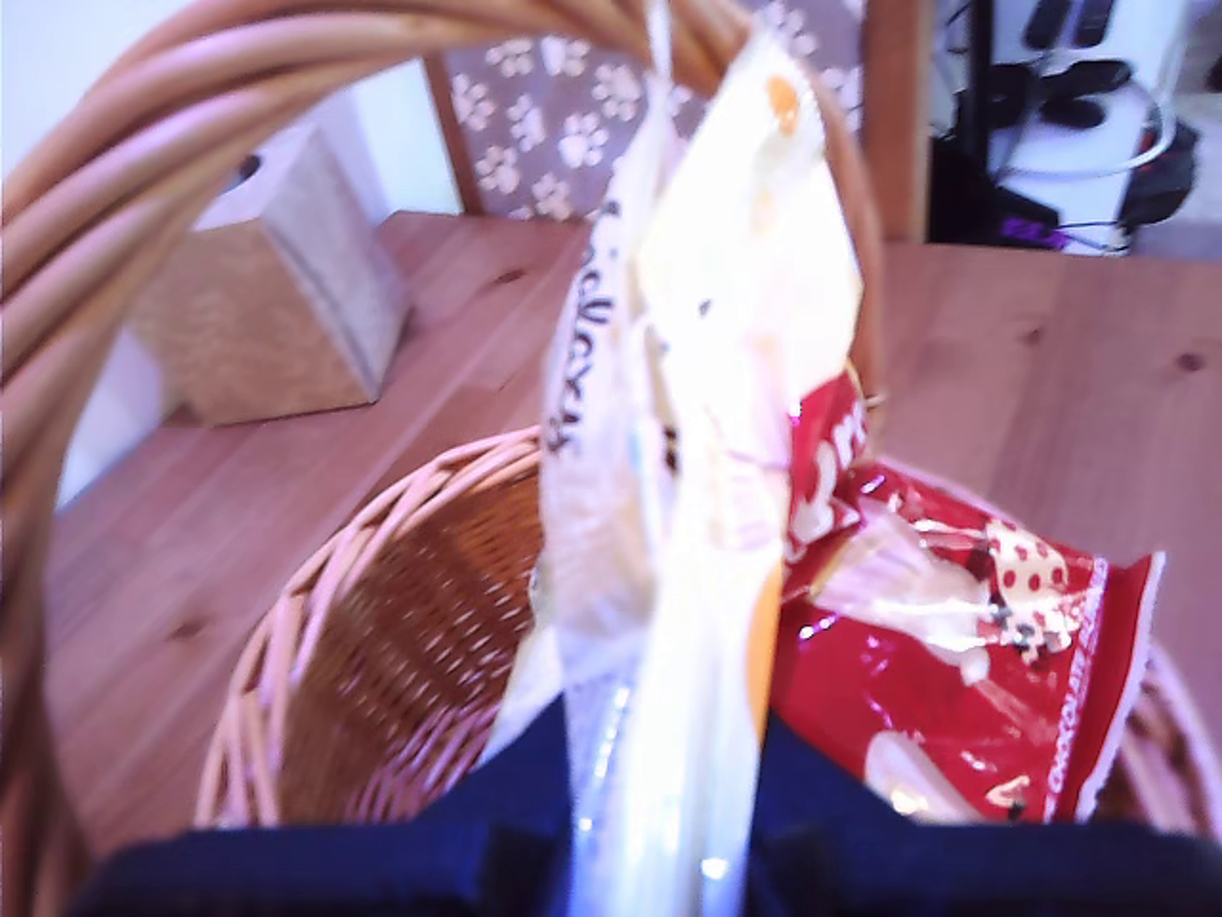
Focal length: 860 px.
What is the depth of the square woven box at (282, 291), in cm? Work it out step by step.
Real span ≈ 13.4 cm
Opposite edges: (158, 356), (376, 243)
Apparent span = √((376 - 158)² + (356 - 243)²) = 246 px
Depth = focal length · real span / apparent span = 860 · 13.4 / 246 = 46.8 cm
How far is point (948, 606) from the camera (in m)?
0.143
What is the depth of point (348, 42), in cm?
10.8
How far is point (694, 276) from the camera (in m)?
0.102
